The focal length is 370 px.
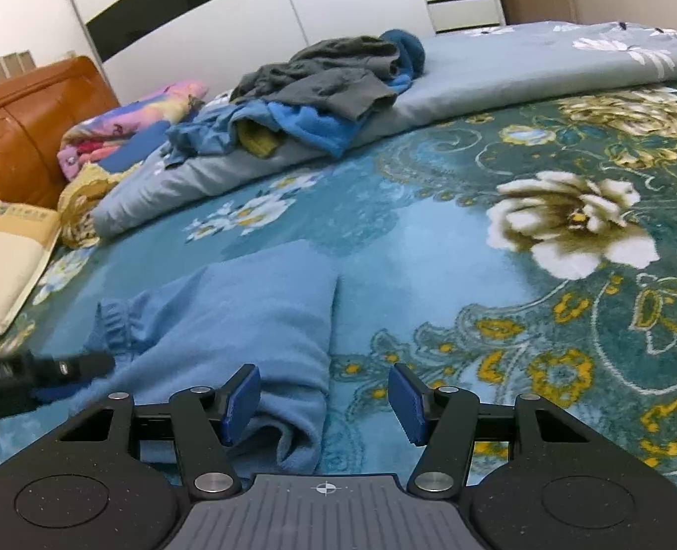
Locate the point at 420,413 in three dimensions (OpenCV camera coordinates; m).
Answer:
(0.022, 0.036, 0.092)

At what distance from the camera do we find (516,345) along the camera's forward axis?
0.647 ft

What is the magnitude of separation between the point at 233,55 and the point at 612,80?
171.1 centimetres

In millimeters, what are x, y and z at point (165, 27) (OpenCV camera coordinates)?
(-877, -1298, 1463)

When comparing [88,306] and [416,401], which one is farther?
[88,306]

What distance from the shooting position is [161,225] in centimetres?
58.7

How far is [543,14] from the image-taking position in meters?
2.308

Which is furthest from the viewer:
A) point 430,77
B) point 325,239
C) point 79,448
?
point 430,77

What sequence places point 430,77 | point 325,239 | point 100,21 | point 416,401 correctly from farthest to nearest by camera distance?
point 100,21 → point 430,77 → point 325,239 → point 416,401

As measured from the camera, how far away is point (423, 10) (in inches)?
58.73

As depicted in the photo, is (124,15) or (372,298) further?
(124,15)

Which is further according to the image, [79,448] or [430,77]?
[430,77]

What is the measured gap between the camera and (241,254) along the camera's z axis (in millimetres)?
406

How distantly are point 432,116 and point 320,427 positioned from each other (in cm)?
49.0

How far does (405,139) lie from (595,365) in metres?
0.420

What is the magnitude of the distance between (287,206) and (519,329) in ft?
1.078

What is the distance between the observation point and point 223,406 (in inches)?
3.54

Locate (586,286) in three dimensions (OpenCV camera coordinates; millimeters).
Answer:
(165, 6, 207)

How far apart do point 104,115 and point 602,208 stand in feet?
4.633

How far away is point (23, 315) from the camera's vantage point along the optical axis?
55.2 cm

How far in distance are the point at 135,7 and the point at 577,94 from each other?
204.6 cm

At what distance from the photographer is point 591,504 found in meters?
0.042

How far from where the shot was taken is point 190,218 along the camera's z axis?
0.564m
